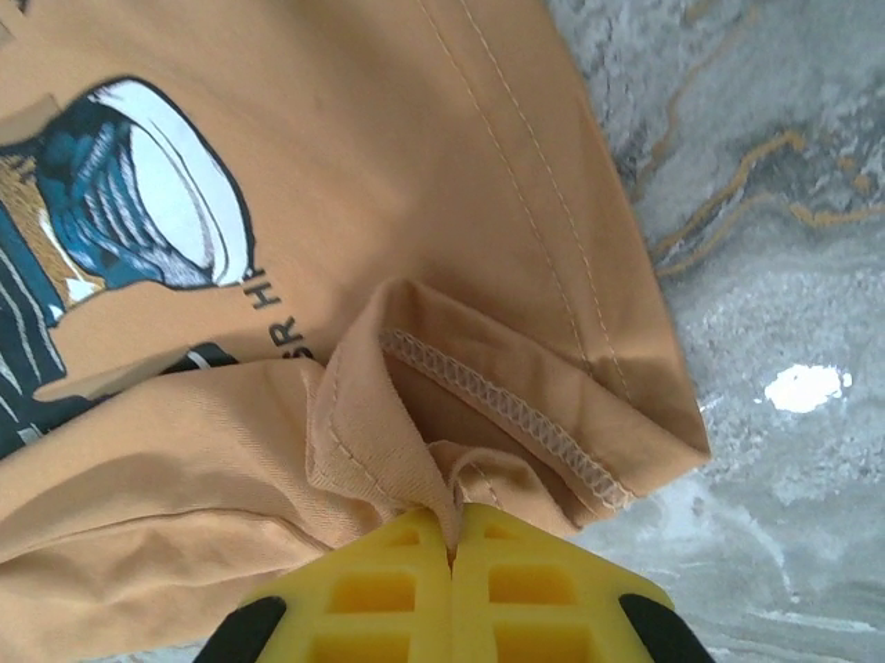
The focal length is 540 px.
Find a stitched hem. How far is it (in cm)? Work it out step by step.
Position in the image: (440, 366)
Edge pixels: (389, 330), (632, 500)
Size in the image = √((632 - 389)² + (500 - 330)²) = 297 px
Real size ≈ 6.3 cm
Depth = focal length · real size / size in the image = 540 · 6.3 / 297 = 11.5 cm
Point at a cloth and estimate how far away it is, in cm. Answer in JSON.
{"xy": [351, 207], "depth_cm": 11.4}
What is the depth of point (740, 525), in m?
0.123
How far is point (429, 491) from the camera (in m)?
0.089
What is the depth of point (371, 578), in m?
0.071
